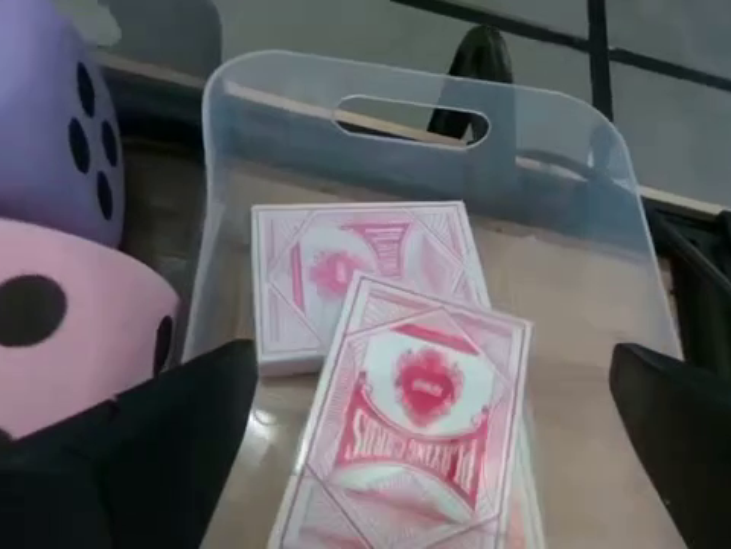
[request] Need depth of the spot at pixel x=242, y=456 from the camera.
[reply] 178 mm from the camera.
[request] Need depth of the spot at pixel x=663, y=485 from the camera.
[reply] 88 mm from the camera.
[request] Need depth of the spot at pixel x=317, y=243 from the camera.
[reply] 190 mm from the camera.
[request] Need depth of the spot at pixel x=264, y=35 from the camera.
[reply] 1470 mm from the camera.
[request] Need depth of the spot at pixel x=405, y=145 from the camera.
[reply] 193 mm from the camera.
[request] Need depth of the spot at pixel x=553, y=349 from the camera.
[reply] 217 mm from the camera.
